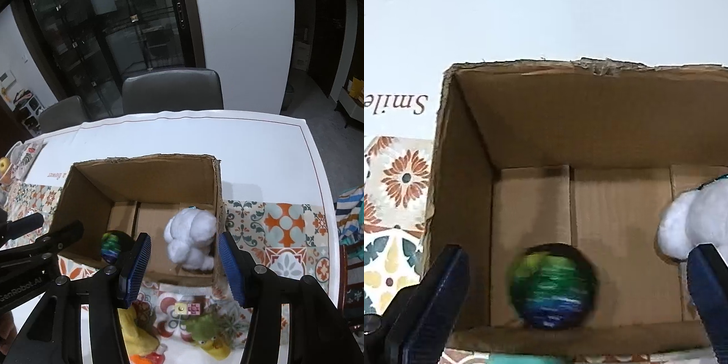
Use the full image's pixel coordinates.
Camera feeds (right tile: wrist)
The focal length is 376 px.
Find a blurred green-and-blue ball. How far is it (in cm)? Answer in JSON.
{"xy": [553, 285], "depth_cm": 23.6}
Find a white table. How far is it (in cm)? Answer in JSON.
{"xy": [582, 14], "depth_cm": 43.5}
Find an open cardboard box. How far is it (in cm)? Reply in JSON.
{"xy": [624, 99], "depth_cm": 23.2}
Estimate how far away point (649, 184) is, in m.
0.323
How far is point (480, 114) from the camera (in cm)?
24.0
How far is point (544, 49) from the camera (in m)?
0.407
